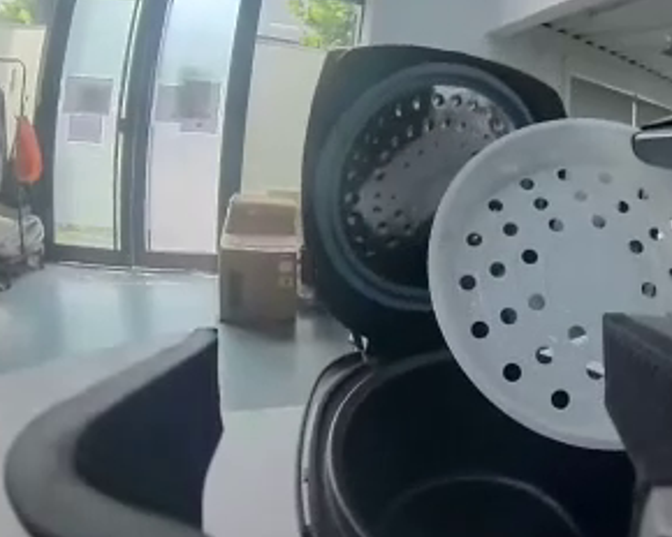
Need depth of the point at 121,107 from the camera.
~248 centimetres
Tell me how far into the scene the point at 397,313 sits, measured from the camera.
~33 centimetres
Kindly provide the distance between the point at 237,202 and the point at 121,107.
~127 centimetres
Along the viewing direction, how far away is the point at 309,52?
~259 centimetres
How far back from the lens is the point at 237,202?
~249 centimetres
Quick one: depth of the point at 128,91?
~244 centimetres
what is distance of the point at 140,91 to the camera
~246 centimetres
